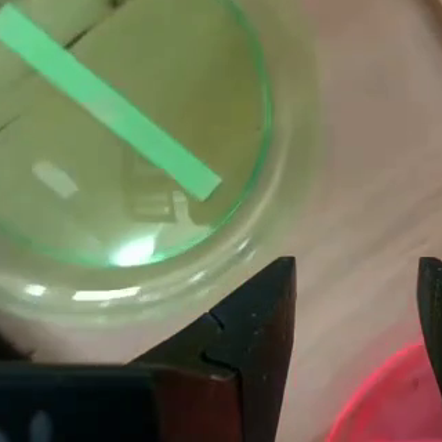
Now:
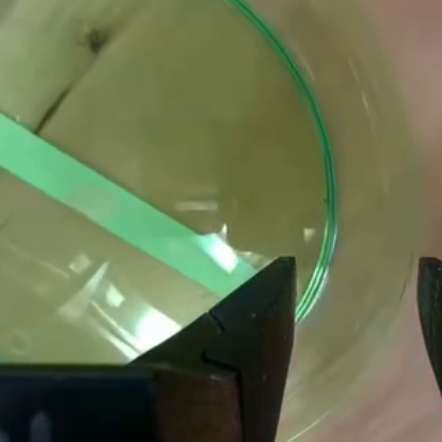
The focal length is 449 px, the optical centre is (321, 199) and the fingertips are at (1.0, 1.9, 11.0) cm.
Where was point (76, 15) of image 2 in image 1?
out of view
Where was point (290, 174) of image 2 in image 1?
[238, 106]
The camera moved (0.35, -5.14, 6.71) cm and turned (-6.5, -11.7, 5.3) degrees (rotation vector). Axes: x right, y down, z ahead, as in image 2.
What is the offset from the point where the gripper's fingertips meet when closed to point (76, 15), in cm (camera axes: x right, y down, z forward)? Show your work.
Same point in image 1: out of view, so can't triangulate
Estimated depth ≈ 10.2 cm
Right of the camera = (x − centre x) × depth / focal length = (76 − 321) × 10.2 / 449 = -5.6 cm
Down from the camera = (y − centre y) × depth / focal length = (15 − 199) × 10.2 / 449 = -4.2 cm
Offset = (right, down, depth) − fingertips = (-5.6, -4.2, 10.2) − (1.0, 1.9, 11.0) = (-6.6, -6.1, -0.8) cm
Between the fingers? no
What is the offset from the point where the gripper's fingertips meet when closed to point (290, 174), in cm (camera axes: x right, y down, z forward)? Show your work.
Same point in image 1: (238, 106)
Lens distortion: small
Without the rotation = (238, 106) rotated by (6.5, 11.7, -5.3) degrees = (319, 58)
Shift in y = 58 − 174 = -116 px
Pixels from centre = 58 − 199 = -141 px
Depth = (focal length × move down − pixels from centre × move ahead) / shift = (449 × (-5.14) − (-141) × 6.71) / (-116) = (-2307.86 − (-946.11)) / (-116) = -1361.75 / (-116) = 11.7 cm
Right of the camera = (x − centre x) × depth / focal length = (290 − 321) × 11.7 / 449 = -0.8 cm
Down from the camera = (y − centre y) × depth / focal length = (174 − 199) × 11.7 / 449 = -0.7 cm
Offset = (right, down, depth) − fingertips = (-0.8, -0.7, 11.7) − (1.0, 1.9, 11.0) = (-1.8, -2.6, 0.7) cm
Between the fingers? no
